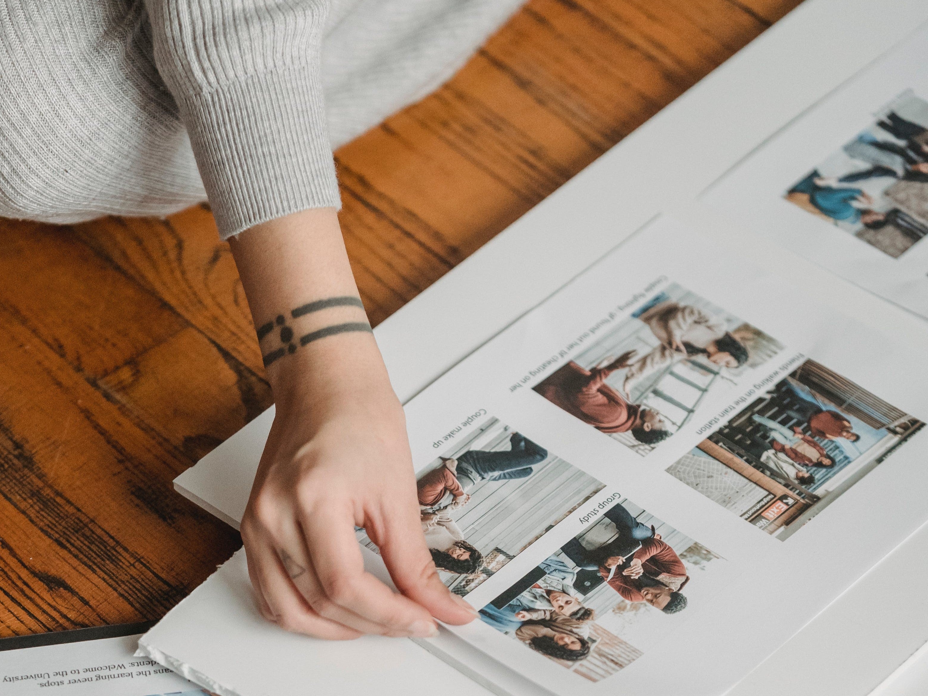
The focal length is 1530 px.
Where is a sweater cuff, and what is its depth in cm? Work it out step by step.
Location: (262, 147)
Endpoints: (258, 74), (267, 219)
Apparent span = sqrt((267 - 258)^2 + (219 - 74)^2) = 145 px
Physical span: about 7.0 cm
Depth = focal length * physical span / apparent span = 1530 * 7.0 / 145 = 73.9 cm
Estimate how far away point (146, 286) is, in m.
0.933
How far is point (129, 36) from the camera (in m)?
0.799
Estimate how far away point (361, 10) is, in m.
0.919
